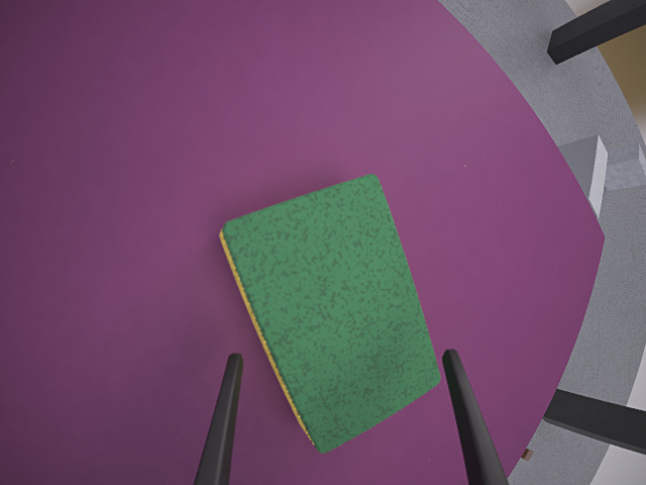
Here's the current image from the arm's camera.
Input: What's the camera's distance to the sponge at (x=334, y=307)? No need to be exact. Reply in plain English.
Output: From the lens, the sponge at (x=334, y=307) is about 13 centimeters away.
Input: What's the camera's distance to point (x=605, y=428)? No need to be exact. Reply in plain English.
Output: From the lens, point (x=605, y=428) is about 115 centimeters away.
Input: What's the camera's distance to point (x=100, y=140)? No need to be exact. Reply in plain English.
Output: From the lens, point (x=100, y=140) is about 12 centimeters away.
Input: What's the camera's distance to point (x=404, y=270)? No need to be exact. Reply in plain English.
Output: From the lens, point (x=404, y=270) is about 14 centimeters away.
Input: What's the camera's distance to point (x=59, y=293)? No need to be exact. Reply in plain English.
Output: From the lens, point (x=59, y=293) is about 11 centimeters away.
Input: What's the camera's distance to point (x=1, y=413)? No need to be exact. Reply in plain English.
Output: From the lens, point (x=1, y=413) is about 9 centimeters away.
